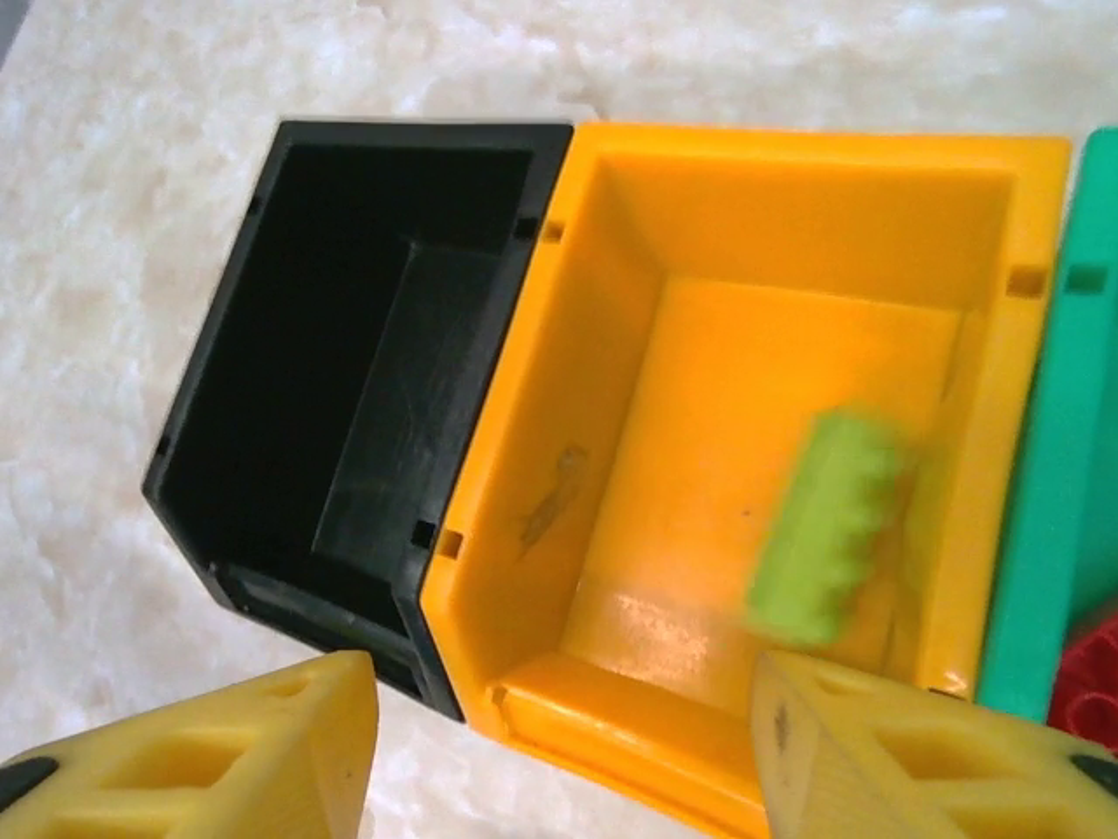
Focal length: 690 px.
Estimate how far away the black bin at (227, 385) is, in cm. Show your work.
Physical size ≈ 18.1 cm
Opposite edges: (295, 637), (393, 125)
Size in the image = sqrt((393 - 295)^2 + (637 - 125)^2) = 521 px
Distance from the camera = focal length * physical size / size in the image = 690 * 18.1 / 521 = 24.0 cm
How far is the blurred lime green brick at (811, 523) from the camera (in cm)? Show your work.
Physical size ≈ 2.8 cm
Opposite edges: (778, 509), (871, 549)
Size in the image = sqrt((871 - 778)^2 + (549 - 509)^2) = 101 px
Distance from the camera = focal length * physical size / size in the image = 690 * 2.8 / 101 = 19.1 cm
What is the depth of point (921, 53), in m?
0.243
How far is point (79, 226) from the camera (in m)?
0.426
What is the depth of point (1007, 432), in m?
0.136
